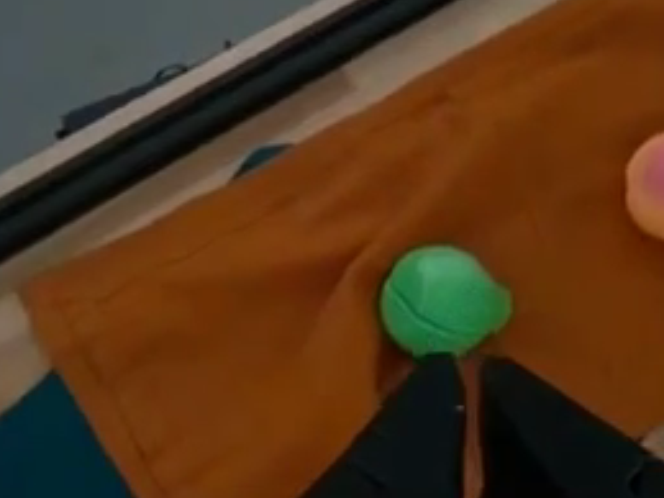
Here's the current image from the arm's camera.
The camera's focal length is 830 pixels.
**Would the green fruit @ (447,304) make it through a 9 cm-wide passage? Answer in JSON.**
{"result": true}

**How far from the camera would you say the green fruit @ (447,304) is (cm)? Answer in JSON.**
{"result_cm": 35.3}

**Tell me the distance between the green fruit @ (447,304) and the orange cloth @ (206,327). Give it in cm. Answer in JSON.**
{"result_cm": 11.0}

